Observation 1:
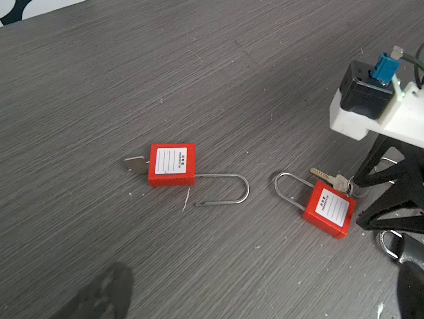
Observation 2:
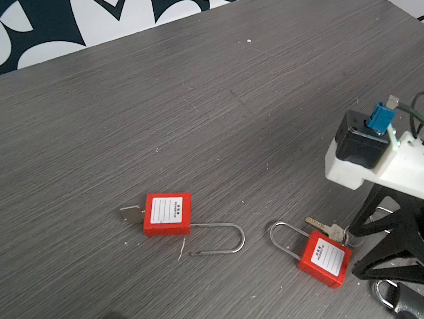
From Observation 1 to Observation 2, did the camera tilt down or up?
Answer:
Up.
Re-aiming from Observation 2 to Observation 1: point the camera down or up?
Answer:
Down.
